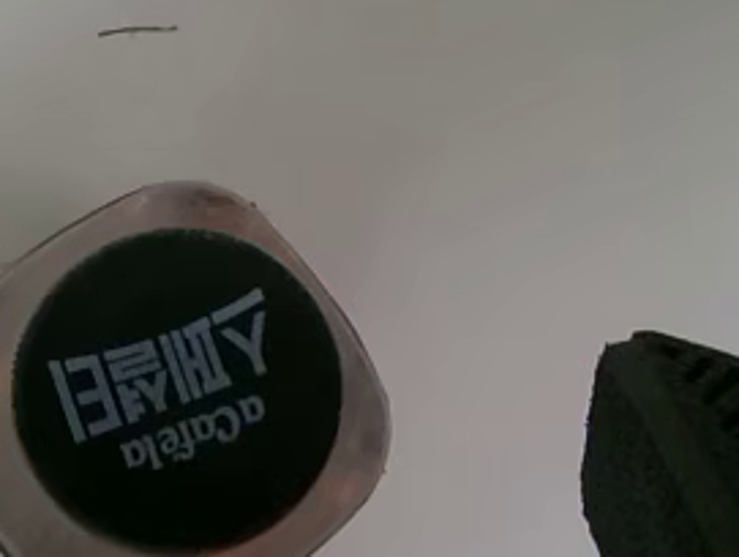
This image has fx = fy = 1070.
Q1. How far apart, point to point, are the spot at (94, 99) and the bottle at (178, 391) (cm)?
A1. 18 cm

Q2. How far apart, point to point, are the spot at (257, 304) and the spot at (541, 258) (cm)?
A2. 19 cm

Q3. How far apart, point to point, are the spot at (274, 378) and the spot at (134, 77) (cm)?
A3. 19 cm

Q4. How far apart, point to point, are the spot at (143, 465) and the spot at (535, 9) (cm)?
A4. 24 cm

